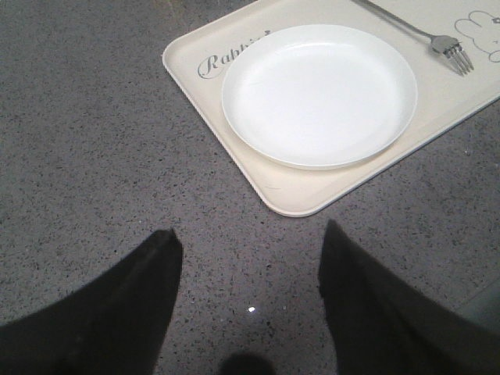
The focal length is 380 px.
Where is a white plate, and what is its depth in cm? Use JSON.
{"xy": [318, 97], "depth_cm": 38.3}
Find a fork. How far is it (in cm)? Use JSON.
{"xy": [445, 44], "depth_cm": 40.0}
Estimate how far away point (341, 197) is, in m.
0.32
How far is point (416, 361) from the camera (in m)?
0.07
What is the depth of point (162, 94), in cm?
41.5
